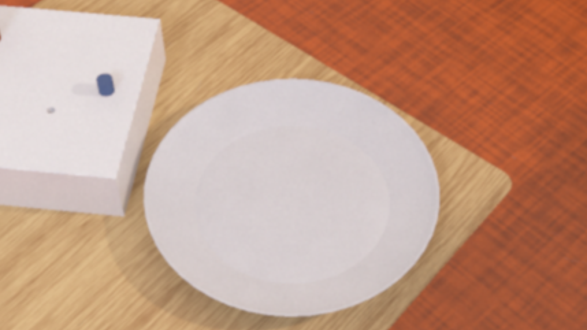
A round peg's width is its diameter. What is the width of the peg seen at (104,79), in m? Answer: 0.010
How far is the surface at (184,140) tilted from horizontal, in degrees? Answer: 27
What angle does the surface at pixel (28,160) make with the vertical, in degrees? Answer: 90
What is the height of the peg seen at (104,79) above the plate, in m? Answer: 0.011
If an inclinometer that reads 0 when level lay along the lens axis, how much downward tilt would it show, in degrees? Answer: 52
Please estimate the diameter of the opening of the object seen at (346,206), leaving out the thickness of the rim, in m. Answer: 0.175
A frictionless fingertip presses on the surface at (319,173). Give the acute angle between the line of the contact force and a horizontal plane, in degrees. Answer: 90
